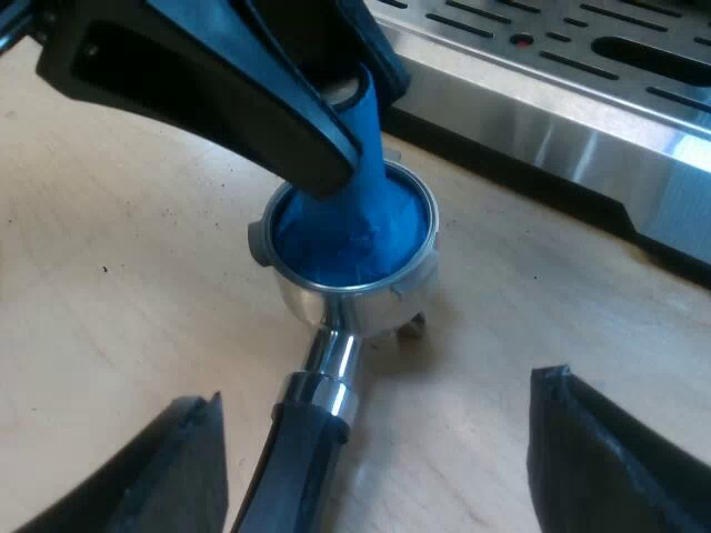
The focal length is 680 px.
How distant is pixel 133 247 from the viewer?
319 mm

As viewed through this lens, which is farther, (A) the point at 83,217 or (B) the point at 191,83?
(A) the point at 83,217

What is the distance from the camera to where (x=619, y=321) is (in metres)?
0.274

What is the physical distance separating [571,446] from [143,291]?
239 mm

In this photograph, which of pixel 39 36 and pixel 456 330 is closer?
pixel 39 36

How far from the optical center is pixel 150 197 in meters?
0.342

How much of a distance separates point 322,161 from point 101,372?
0.150m

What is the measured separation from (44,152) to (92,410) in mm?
177

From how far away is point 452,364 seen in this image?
0.265m

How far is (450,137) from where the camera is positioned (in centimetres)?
32.8

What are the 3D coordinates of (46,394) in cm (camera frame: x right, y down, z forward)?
(-12.5, 4.5, 26.8)

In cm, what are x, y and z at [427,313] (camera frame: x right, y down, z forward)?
(2.6, 1.5, 28.2)

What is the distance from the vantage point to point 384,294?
21.5 centimetres

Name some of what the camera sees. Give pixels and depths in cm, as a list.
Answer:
- blue conical tamper (361, 228): 20.9 cm
- counter (100, 311): 29.4 cm
- round metal holder (333, 299): 21.4 cm

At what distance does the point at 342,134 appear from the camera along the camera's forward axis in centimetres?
17.5

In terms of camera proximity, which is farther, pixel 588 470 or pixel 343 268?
pixel 343 268

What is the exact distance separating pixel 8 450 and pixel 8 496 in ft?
0.063

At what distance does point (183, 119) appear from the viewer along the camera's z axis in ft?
0.569
